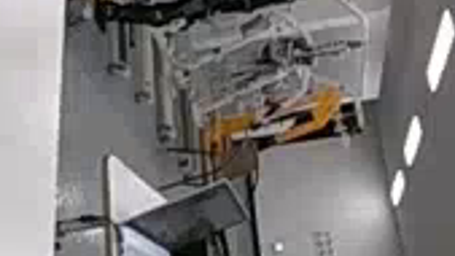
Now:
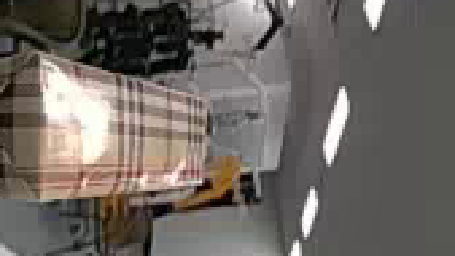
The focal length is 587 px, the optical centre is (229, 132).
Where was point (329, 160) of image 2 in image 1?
[434, 86]
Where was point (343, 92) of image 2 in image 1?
[447, 16]
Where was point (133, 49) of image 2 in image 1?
out of view
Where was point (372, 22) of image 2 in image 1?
out of view
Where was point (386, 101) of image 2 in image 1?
out of view
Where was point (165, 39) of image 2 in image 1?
out of view
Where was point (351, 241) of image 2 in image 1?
out of view
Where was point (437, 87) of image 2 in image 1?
out of view
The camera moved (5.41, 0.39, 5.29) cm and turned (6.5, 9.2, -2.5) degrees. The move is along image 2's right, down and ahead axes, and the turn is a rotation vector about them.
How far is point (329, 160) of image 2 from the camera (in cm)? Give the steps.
In image 1: (434, 86)
Lens distortion: small
Without the rotation = (434, 86) rotated by (-6.5, -9.2, 2.5) degrees = (333, 160)
Parallax in x = 333 - 329 = 4 px, too small to triangulate
Depth ≈ 673.6 cm
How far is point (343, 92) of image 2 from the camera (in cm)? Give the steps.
In image 1: (447, 16)
Lens distortion: small
Without the rotation = (447, 16) rotated by (-6.5, -9.2, 2.5) degrees = (346, 95)
Parallax in x = 346 - 343 = 3 px, too small to triangulate
Depth ≈ 584.0 cm
